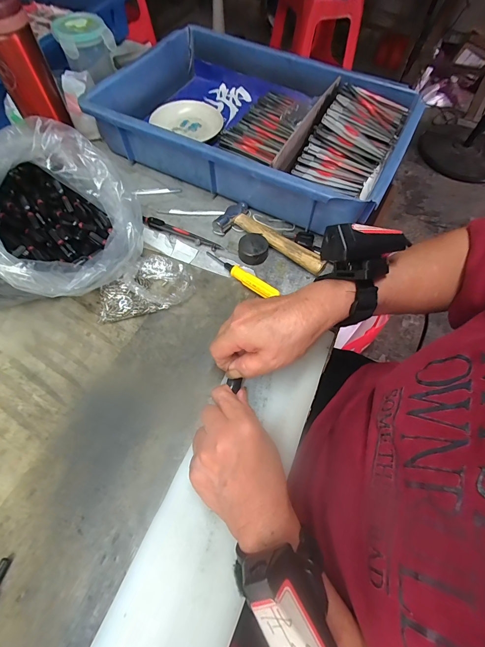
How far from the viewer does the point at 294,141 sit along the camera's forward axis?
41.7 centimetres

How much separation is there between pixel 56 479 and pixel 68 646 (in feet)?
0.393

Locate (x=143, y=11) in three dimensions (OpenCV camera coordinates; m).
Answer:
(-0.545, -1.712, 1.699)

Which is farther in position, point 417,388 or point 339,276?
point 339,276

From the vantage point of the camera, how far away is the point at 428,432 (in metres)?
0.198

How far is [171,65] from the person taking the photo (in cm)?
55.1

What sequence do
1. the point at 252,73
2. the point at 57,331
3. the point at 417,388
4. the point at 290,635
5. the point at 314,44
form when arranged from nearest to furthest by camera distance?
1. the point at 290,635
2. the point at 417,388
3. the point at 57,331
4. the point at 252,73
5. the point at 314,44

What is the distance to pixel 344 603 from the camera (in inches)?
8.45

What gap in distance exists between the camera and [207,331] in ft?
1.177

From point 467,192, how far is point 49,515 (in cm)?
186.4

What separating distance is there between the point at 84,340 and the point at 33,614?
0.772 ft

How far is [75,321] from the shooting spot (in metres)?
0.360

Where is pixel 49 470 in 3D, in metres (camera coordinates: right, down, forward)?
(-0.180, 0.137, 0.289)

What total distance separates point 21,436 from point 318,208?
40.8 cm

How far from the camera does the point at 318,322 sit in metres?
0.260

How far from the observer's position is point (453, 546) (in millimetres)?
159

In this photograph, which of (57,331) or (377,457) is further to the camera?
(57,331)

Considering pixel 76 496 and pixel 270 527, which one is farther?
pixel 76 496

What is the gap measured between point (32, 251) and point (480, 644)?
44.9 cm

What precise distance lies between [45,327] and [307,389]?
0.996 ft

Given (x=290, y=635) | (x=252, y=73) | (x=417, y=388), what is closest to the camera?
(x=290, y=635)

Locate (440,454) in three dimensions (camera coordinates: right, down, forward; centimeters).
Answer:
(11.8, 7.8, 18.4)

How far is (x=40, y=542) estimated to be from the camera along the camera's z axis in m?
0.264
